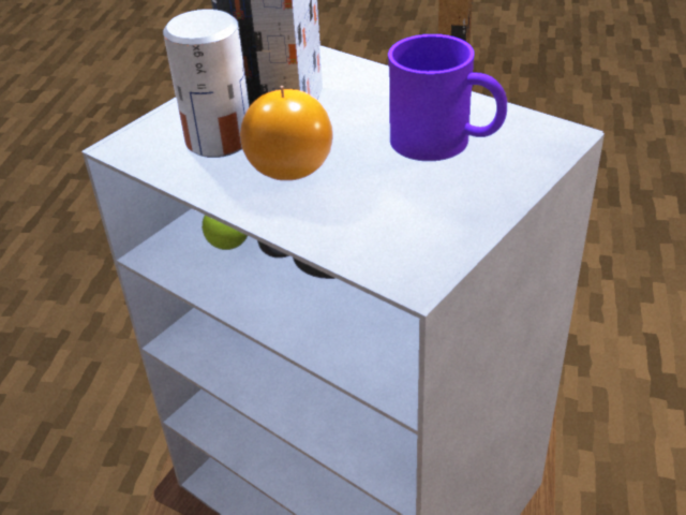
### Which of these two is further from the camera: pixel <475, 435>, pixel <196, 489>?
Pixel <196, 489>

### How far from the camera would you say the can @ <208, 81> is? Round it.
73 centimetres

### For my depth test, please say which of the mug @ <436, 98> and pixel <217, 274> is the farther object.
Pixel <217, 274>

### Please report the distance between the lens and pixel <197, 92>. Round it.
74 centimetres

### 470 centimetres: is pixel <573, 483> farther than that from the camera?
No

